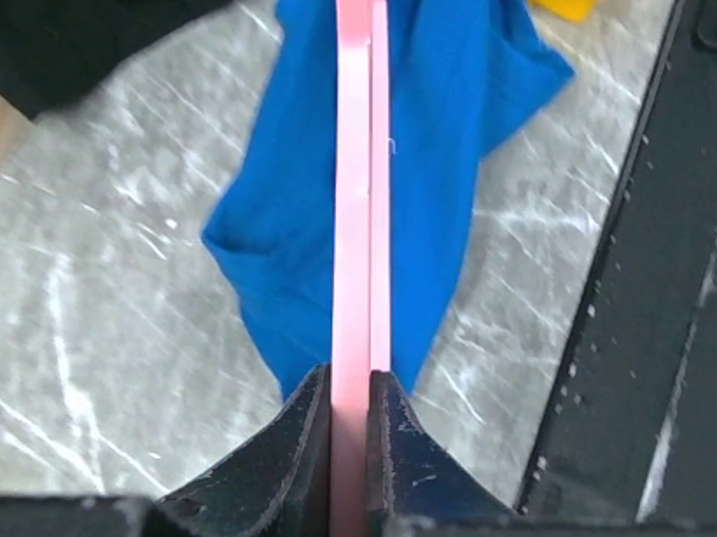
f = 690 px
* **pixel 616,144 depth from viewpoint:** 44.0 cm
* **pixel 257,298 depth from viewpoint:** 38.6 cm
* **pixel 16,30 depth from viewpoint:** 41.7 cm
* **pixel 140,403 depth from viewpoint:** 40.7 cm
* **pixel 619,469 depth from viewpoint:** 38.0 cm
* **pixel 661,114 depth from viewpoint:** 44.1 cm
